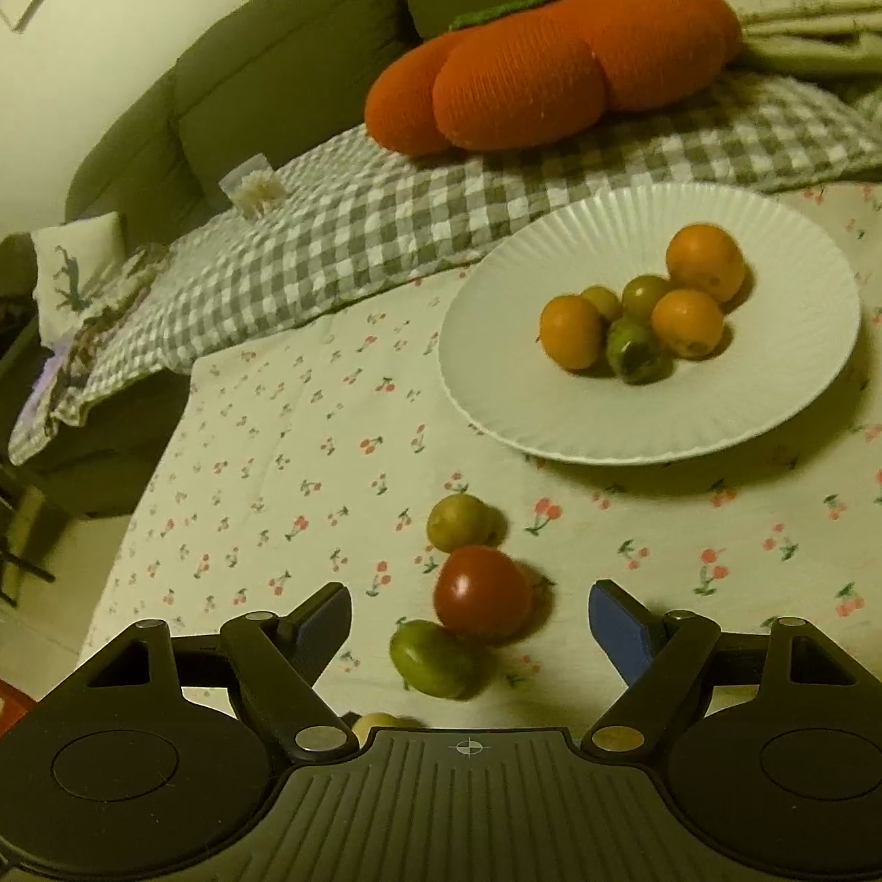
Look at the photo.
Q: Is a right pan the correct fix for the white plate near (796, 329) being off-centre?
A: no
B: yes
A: B
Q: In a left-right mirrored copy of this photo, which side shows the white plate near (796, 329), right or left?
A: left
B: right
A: A
